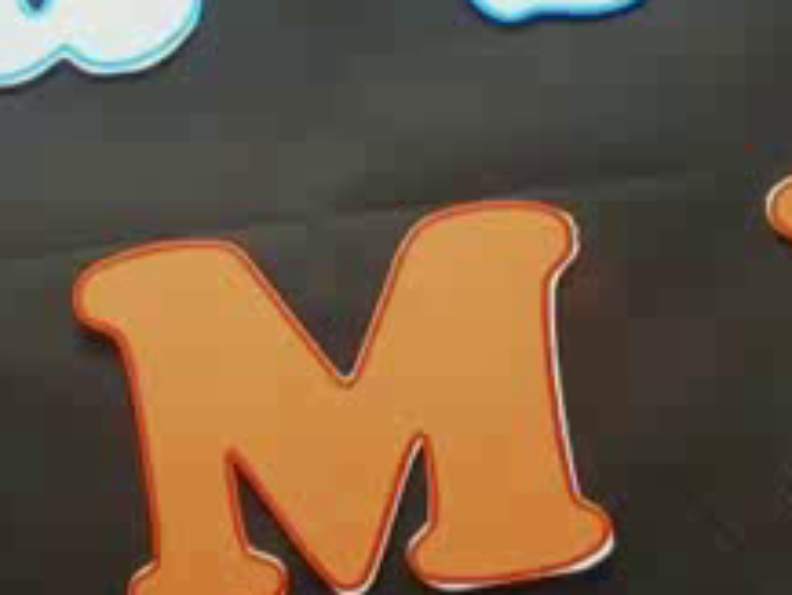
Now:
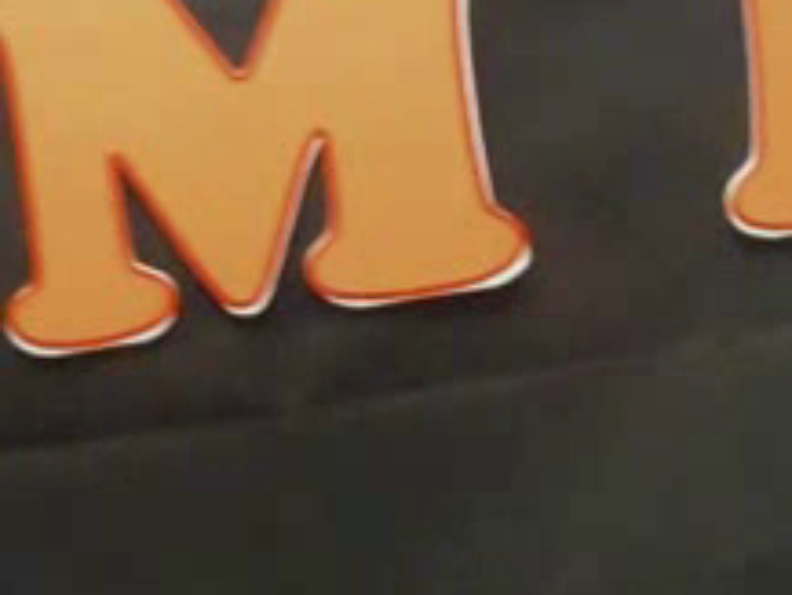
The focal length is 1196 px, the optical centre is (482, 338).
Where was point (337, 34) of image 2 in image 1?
[436, 343]
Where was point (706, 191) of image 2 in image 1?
[777, 475]
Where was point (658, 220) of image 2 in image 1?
[733, 501]
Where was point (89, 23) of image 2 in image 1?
[207, 329]
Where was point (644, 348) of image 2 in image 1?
out of view
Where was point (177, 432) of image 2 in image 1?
out of view
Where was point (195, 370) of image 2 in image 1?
out of view
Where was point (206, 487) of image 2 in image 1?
out of view
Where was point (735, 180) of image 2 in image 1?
out of view
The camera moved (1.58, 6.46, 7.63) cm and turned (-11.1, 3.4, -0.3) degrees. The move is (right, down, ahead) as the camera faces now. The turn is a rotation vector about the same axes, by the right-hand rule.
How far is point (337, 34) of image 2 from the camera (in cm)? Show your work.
Same point in image 1: (436, 343)
Lens distortion: too large to triangulate
Depth ≈ 82.2 cm
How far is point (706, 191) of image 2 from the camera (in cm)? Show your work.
Same point in image 1: (777, 475)
Lens distortion: too large to triangulate
Depth ≈ 90.0 cm
